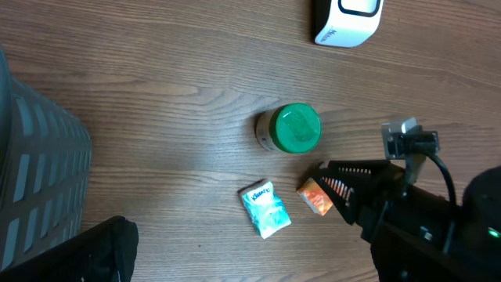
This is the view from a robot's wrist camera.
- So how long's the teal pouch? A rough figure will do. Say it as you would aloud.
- eight centimetres
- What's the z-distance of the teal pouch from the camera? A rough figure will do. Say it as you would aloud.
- thirty-seven centimetres
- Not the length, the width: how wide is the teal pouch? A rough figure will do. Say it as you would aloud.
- five centimetres
